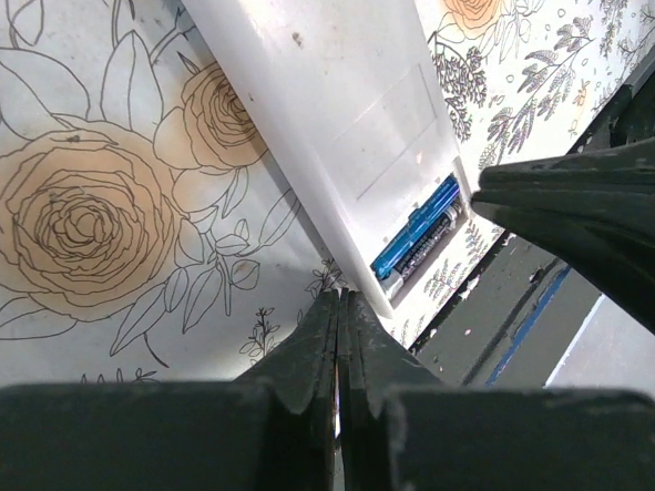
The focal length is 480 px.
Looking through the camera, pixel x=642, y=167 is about 0.096 metres away.
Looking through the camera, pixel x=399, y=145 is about 0.132 metres away.
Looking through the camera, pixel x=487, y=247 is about 0.209 metres away.
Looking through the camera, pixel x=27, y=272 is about 0.097 metres away.
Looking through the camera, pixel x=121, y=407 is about 0.033 metres away.
